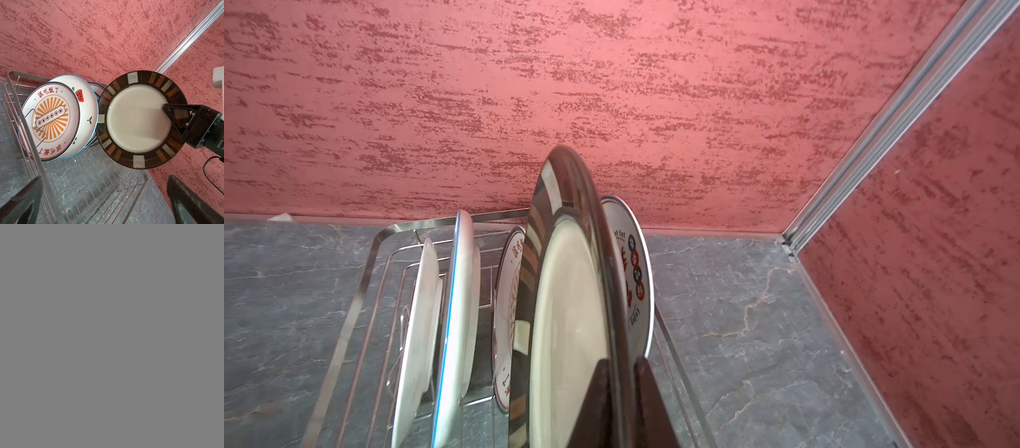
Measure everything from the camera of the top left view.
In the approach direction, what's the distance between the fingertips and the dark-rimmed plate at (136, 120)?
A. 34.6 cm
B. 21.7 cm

B

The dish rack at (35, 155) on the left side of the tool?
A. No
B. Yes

B

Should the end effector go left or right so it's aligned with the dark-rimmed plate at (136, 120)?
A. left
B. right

B

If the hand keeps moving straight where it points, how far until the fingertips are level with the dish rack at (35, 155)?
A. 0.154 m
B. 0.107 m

B

